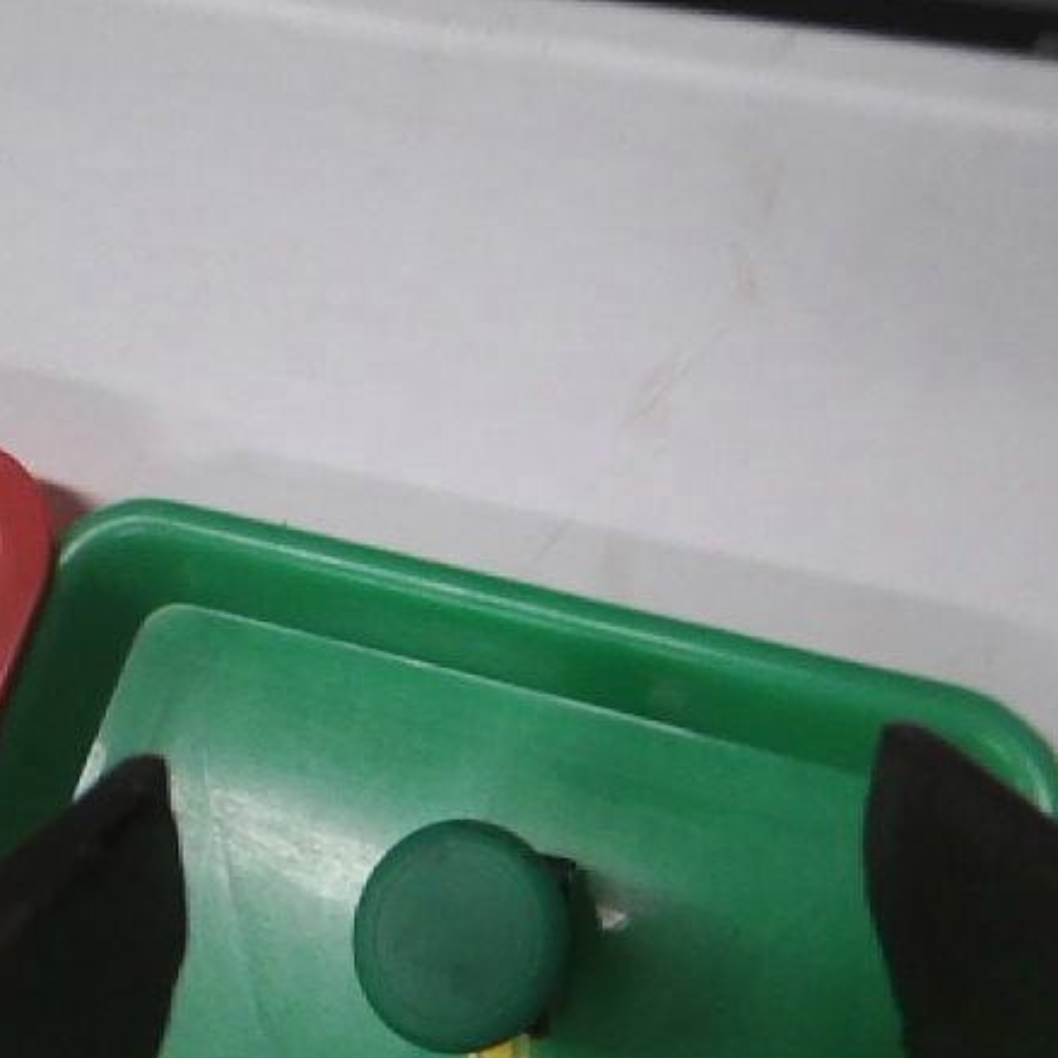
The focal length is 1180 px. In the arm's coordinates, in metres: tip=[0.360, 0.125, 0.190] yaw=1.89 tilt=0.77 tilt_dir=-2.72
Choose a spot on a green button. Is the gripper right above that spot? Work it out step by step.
Green button: at (461, 926)
Going straight down, the gripper lands at: (620, 944)
Error right in the image ≈ -0.025 m
Error up in the image ≈ -0.001 m
Image right, in the arm's axes = (cos(yaw), sin(yaw)) = (cos(1.89), sin(1.89)) = (-0.314, 0.949)
Image up, in the arm's axes = (-sin(yaw), cos(yaw)) = (-0.949, -0.314)
Move = error right × image right + error up × image up = -0.025 × (-0.314, 0.949) + (-0.001) × (-0.949, -0.314) = (0.009, -0.023) m
Target = tip + move = (0.360, 0.125) + (0.009, -0.023) = (0.369, 0.102) m
Length of the move = √(0.009² + (-0.023)²) = 0.025 m
Lined up (within 0.02 m)? 0.025 ≥ 0.02, so no
